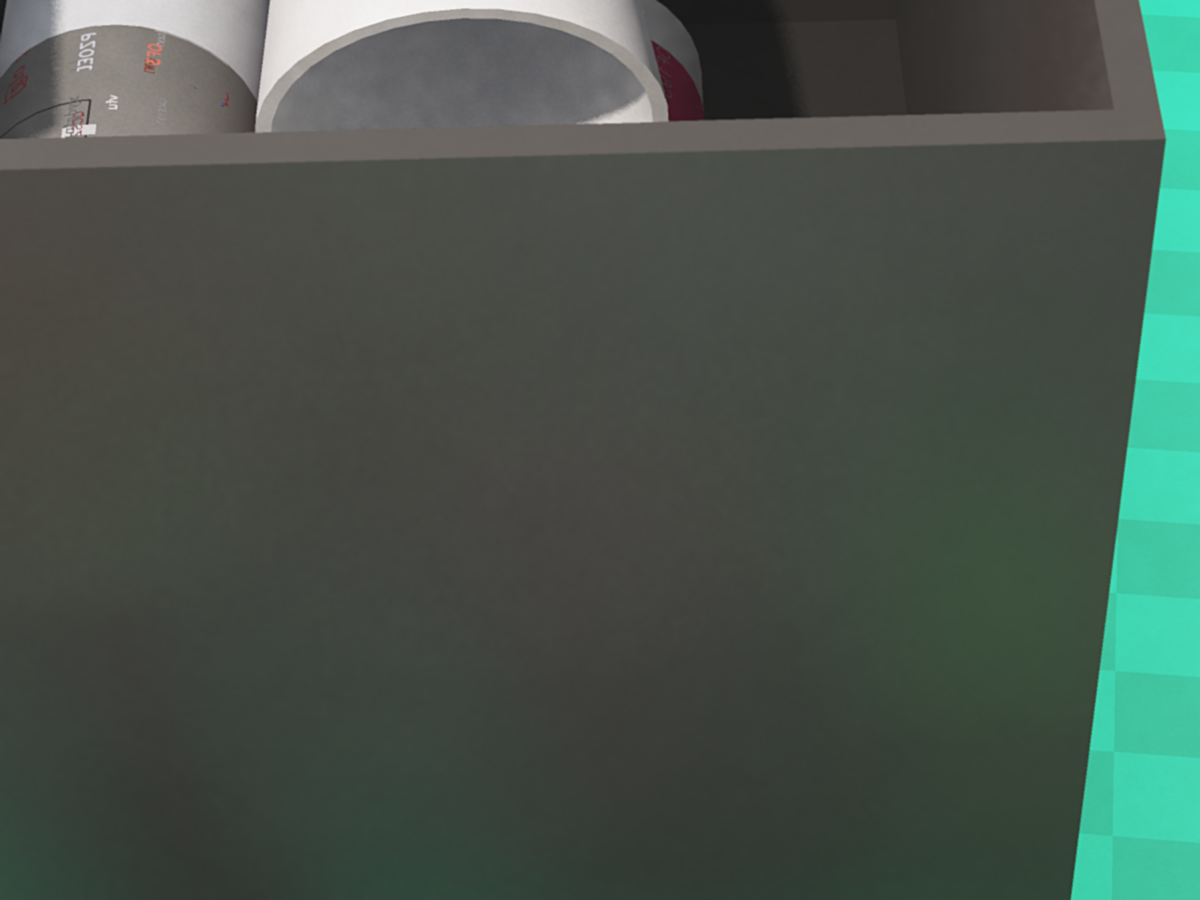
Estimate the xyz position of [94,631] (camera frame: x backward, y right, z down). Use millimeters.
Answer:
(-546, -79, 28)

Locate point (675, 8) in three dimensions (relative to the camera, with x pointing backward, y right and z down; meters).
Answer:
(-0.833, 0.018, -0.105)

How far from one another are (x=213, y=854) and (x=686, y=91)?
0.769 ft

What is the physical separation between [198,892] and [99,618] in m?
0.071

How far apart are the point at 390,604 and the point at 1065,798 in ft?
0.395

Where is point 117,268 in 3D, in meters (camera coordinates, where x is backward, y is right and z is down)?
(-0.491, -0.067, -0.025)

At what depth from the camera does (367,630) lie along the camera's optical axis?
1.795 feet

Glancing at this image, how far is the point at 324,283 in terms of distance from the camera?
19.43 inches

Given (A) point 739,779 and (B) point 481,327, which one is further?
(A) point 739,779

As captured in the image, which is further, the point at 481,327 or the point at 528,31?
the point at 528,31

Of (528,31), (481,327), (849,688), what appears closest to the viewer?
(481,327)

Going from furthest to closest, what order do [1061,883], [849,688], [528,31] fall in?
[528,31], [1061,883], [849,688]

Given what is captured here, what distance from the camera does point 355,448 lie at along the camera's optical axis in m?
0.518

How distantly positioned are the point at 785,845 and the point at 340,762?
77mm

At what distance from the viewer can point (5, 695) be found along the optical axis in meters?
0.557

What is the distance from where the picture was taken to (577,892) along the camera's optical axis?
0.596 metres

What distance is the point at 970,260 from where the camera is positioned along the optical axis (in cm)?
49.2

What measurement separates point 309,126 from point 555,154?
0.220 meters

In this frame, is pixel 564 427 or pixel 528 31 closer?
pixel 564 427

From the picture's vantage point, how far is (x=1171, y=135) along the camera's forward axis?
0.810 metres

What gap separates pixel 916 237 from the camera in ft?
1.604

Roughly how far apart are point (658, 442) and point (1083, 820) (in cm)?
19.0

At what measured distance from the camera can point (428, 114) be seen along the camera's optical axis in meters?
0.710
